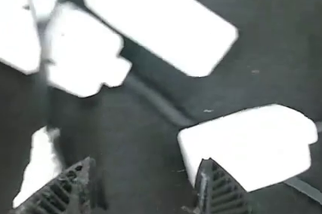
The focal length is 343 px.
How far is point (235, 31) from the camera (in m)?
0.146
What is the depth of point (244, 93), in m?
0.155
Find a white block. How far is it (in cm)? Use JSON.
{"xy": [248, 145], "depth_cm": 14.1}
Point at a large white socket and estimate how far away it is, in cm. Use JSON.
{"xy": [160, 13], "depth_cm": 12.3}
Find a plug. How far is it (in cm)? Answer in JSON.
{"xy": [81, 50], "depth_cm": 13.3}
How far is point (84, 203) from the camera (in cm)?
11.9
